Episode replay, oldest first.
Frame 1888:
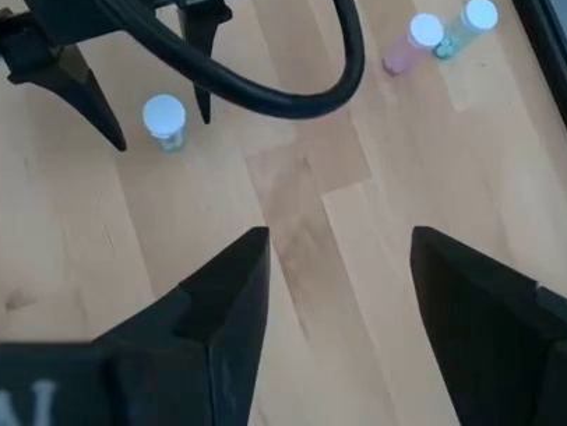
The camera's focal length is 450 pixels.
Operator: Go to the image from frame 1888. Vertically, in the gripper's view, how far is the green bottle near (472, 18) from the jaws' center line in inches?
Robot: 1.8 inches up
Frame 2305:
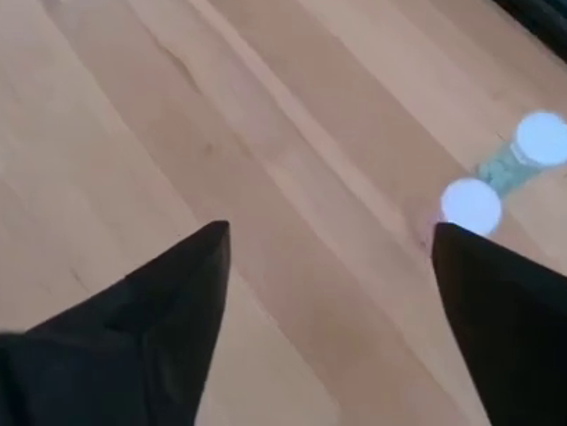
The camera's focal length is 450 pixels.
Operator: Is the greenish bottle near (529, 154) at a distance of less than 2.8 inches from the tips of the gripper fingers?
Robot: no
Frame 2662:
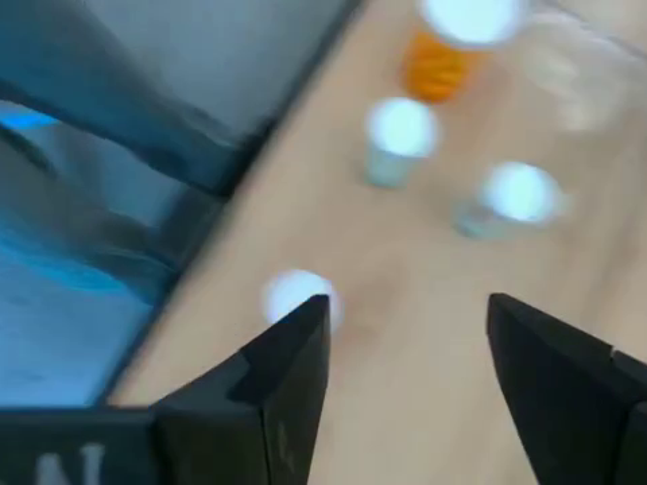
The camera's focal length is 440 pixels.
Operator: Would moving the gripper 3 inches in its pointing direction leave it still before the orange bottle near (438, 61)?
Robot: yes
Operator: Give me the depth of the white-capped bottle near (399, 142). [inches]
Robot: 7.4 inches
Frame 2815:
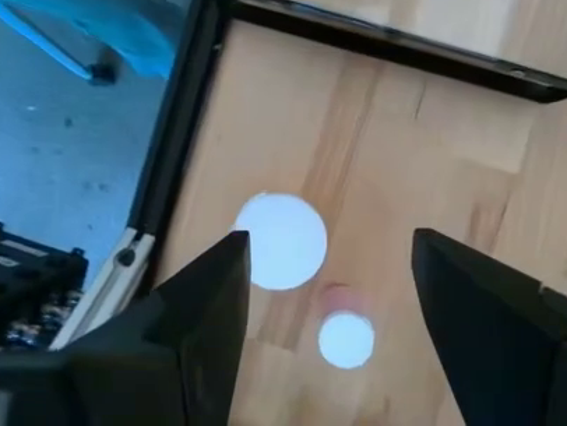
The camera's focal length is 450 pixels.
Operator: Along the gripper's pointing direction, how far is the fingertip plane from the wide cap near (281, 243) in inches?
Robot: 3.6 inches
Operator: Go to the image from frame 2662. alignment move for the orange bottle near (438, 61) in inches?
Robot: 1.0 inches to the right; 2.5 inches up
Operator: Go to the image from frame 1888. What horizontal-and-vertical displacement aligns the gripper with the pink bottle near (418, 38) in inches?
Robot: 3.2 inches to the right; 1.3 inches up
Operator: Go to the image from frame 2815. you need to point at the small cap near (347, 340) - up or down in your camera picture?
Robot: down
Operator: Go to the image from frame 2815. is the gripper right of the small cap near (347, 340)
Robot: no
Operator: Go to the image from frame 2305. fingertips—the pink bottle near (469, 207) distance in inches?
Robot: 4.5 inches
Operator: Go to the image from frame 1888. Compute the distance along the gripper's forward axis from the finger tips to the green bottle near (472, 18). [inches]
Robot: 10.5 inches
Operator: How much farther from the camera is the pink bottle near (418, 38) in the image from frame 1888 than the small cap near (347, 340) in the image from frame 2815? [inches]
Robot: 4.4 inches
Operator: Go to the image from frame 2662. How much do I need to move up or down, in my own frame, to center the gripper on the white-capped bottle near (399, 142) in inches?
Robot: 1.2 inches up
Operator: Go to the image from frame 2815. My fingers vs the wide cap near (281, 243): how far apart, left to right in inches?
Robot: 0.6 inches to the left
